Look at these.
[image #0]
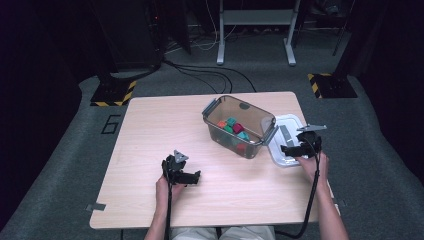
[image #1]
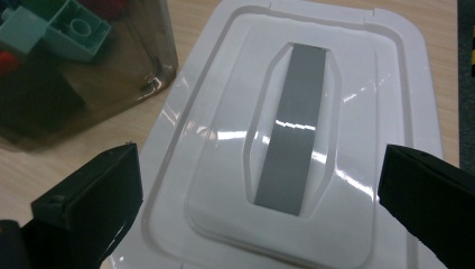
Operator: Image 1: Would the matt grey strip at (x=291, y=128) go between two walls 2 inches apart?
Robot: Yep
